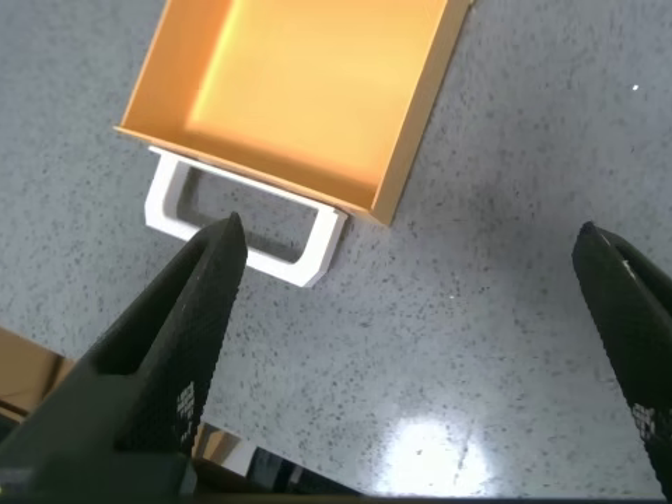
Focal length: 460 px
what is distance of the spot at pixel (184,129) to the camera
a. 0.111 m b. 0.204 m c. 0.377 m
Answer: c
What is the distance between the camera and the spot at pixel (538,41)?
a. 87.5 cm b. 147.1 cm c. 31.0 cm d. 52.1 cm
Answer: c
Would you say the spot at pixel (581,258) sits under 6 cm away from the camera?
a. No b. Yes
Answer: a
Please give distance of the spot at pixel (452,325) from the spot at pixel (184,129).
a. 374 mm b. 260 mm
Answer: b
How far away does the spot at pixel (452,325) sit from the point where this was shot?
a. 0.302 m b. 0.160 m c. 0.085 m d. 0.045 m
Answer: a
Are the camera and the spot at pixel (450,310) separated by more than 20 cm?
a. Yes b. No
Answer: a
